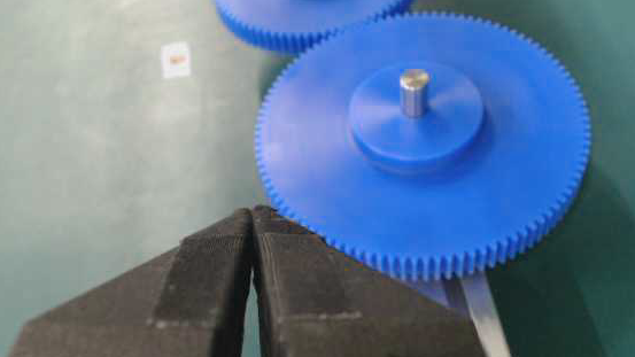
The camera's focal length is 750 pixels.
### Set the gripper width for the small white tag at (175, 53): how wide is it?
Roughly 0.018 m

### Pick the nearer of the small gear at (423, 139) and the small white tag at (175, 53).
The small gear

